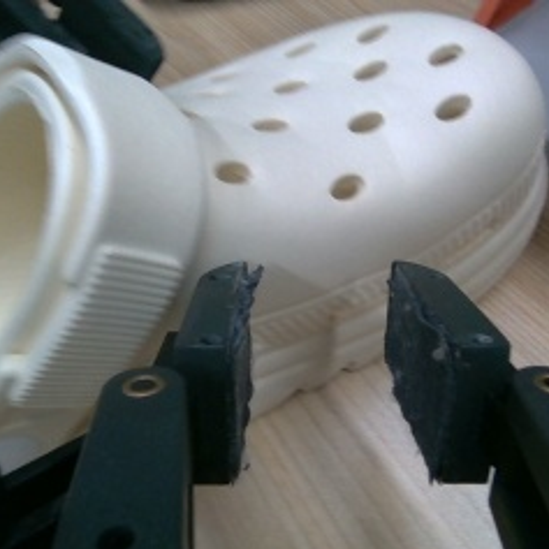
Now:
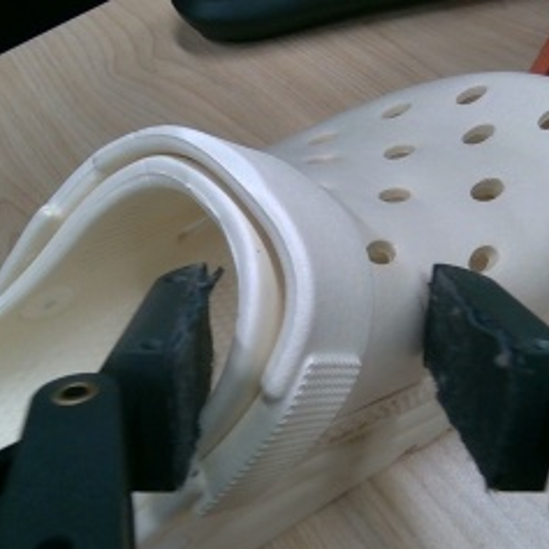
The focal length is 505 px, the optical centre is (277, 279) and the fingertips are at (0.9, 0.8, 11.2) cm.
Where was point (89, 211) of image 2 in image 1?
out of view
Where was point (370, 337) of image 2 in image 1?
[200, 244]
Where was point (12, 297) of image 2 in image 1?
out of view
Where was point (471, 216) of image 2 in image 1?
[342, 146]
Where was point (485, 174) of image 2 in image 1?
[366, 107]
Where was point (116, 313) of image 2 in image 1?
[23, 247]
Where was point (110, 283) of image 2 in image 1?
[14, 216]
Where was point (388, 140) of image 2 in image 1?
[283, 76]
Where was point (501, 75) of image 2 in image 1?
[408, 14]
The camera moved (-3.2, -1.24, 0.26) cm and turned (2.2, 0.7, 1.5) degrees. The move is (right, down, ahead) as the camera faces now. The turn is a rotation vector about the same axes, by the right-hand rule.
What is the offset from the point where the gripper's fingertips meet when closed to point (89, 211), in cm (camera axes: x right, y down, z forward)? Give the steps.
Match in image 1: out of view, so can't triangulate
Depth by eye ≈ 12.1 cm
Right of the camera = (x - centre x) · depth / focal length = (89 - 277) · 12.1 / 505 = -4.5 cm
Down from the camera = (y - centre y) · depth / focal length = (211 - 279) · 12.1 / 505 = -1.6 cm
Offset = (right, down, depth) - fingertips = (-4.5, -1.6, 12.1) - (0.9, 0.8, 11.2) = (-5.4, -2.4, 0.9) cm
Would closing now pinch that exact spot? no
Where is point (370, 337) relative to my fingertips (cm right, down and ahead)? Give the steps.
Match in image 1: (200, 244)
Lens distortion: small
With the camera's turn undone = (200, 244) rotated by (-2.2, -0.7, -1.5) degrees = (193, 265)
Parallax in x = 193 - 370 = -177 px
Pixels from centre = 193 - 277 = -84 px
Depth = (focal length · move right - pixels from centre · move ahead) / parallax = (505 · (-3.2) - (-84) · 0.26) / (-177) = (-1616 - (-21.84)) / (-177) = -1594.16 / (-177) = 9.0 cm
Right of the camera = (x - centre x) · depth / focal length = (370 - 277) · 9.0 / 505 = 1.7 cm
Down from the camera = (y - centre y) · depth / focal length = (337 - 279) · 9.0 / 505 = 1.0 cm
Offset = (right, down, depth) - fingertips = (1.7, 1.0, 9.0) - (0.9, 0.8, 11.2) = (0.8, 0.2, -2.2) cm
Would closing now pinch that exact spot? yes
